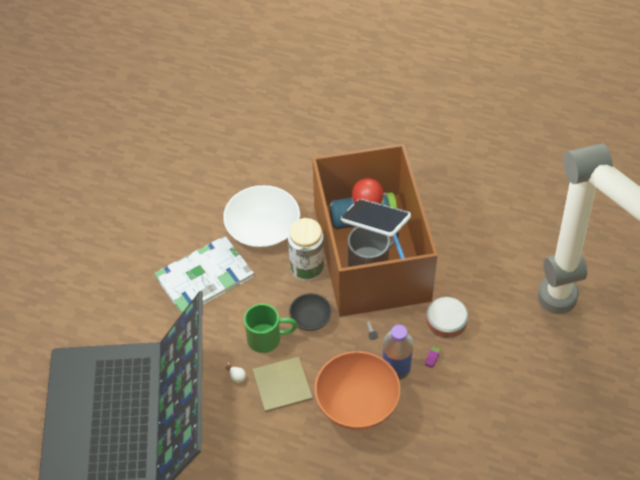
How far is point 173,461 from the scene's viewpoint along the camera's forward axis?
2045 mm

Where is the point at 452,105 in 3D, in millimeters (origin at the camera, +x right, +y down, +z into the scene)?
(320, -325, 2683)

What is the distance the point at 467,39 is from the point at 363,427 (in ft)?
3.768

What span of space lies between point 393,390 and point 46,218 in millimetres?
891

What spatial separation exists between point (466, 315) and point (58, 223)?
931 millimetres

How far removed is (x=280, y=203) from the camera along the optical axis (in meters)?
2.486

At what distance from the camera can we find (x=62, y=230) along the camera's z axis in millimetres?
2481

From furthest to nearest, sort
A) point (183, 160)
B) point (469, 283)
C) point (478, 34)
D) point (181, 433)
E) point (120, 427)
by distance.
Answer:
point (478, 34) → point (183, 160) → point (469, 283) → point (120, 427) → point (181, 433)

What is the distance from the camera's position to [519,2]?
113.88 inches

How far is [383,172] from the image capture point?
2.447 m

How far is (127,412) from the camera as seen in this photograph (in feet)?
7.205

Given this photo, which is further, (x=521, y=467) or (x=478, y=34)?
(x=478, y=34)

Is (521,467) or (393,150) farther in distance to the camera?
(393,150)

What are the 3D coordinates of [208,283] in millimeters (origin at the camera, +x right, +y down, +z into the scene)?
(-238, 93, 2371)

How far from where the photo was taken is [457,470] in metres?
2.125

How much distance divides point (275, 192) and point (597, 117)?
2.630 ft

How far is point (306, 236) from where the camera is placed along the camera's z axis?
2289 millimetres

